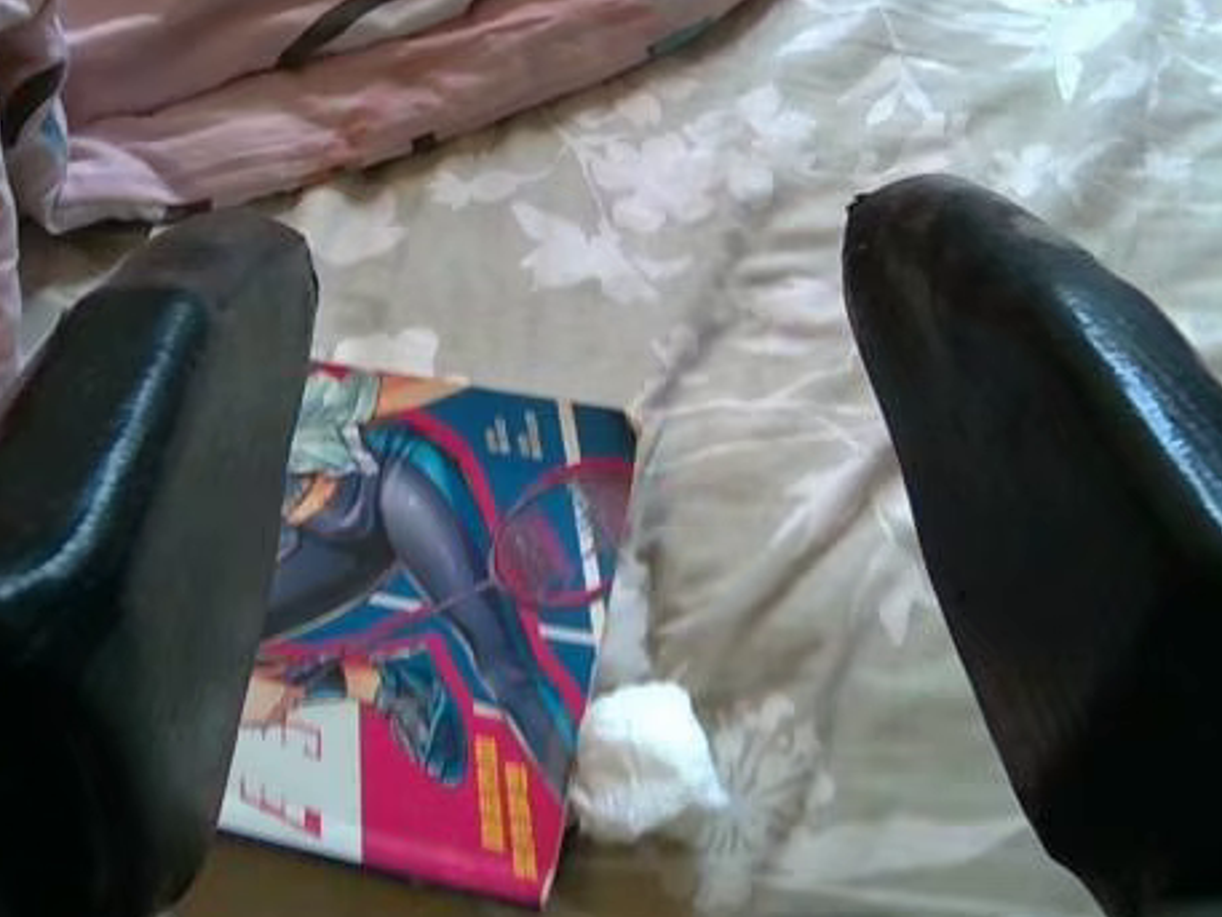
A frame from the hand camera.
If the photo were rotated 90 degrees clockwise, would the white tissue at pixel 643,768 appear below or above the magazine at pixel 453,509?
below
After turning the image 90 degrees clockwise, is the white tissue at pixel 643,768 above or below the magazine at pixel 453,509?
below
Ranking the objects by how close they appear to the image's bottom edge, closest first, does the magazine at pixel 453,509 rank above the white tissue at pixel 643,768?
no
